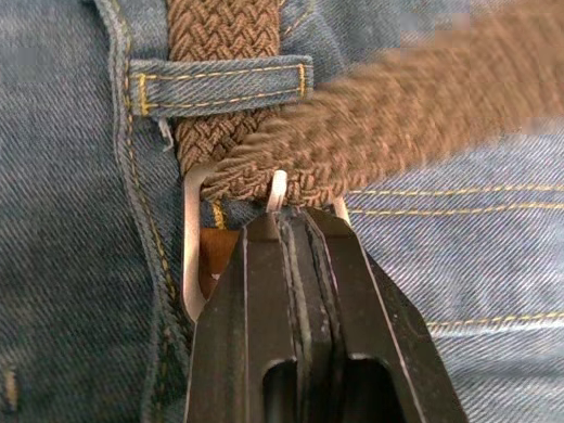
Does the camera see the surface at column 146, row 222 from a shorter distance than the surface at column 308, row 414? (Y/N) N
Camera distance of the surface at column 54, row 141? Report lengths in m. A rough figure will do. 0.10
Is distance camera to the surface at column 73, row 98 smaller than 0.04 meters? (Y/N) N
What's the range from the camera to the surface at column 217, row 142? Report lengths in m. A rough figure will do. 0.10
